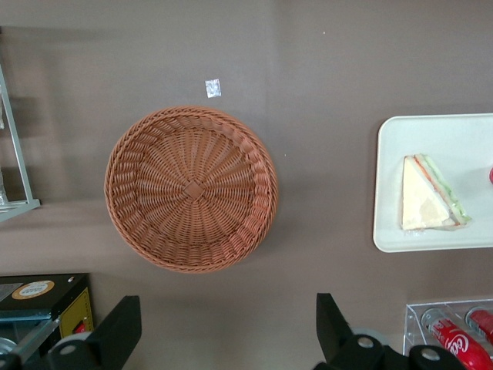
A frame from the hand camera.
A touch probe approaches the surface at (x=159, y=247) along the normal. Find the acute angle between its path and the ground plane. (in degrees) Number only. 30
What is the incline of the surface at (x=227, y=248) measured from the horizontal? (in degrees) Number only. 58
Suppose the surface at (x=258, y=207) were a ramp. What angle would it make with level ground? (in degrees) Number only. 57
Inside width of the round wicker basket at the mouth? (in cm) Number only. 27.1
